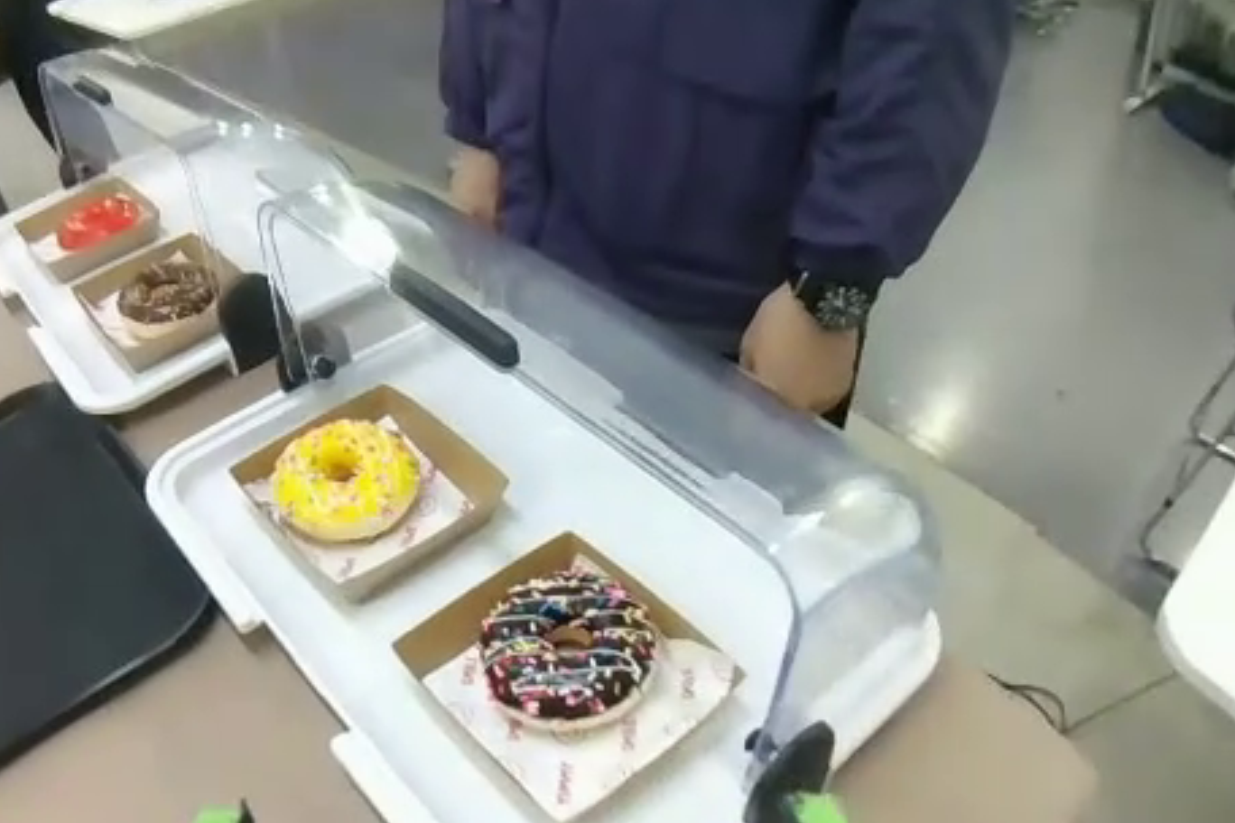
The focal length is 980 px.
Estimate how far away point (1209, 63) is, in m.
2.779
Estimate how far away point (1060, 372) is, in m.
1.855
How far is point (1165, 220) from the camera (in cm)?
228.3
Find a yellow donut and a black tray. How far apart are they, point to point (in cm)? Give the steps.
Yellow donut: pixel (345, 480), depth: about 63.6 cm
Black tray: pixel (6, 583), depth: about 62.7 cm
Difference in the image plane: about 25.1 cm
Depth difference = 63.6 - 62.7 = 0.9 cm
Total distance = sqrt(difference in the image plane^2 + depth difference^2) = sqrt(25.1^2 + 0.9^2) = 25.1 cm
